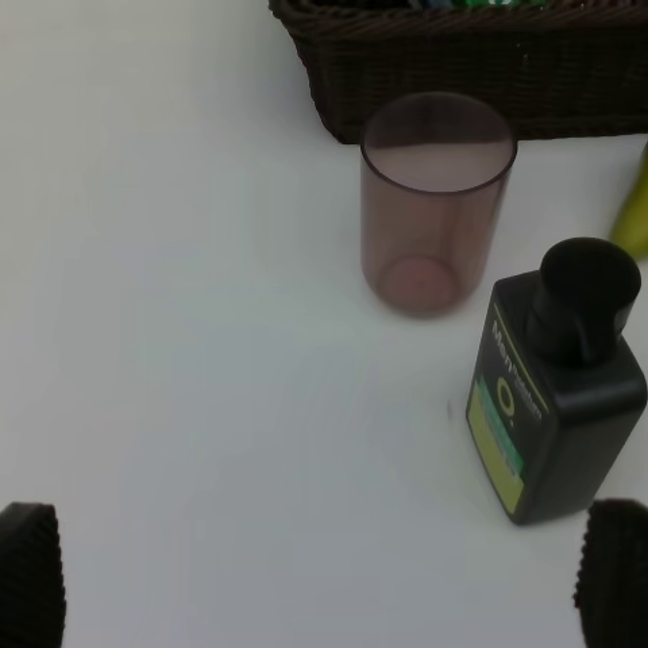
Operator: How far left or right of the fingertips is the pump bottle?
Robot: right 8.4 centimeters
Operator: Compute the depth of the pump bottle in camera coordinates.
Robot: 28.0 centimeters
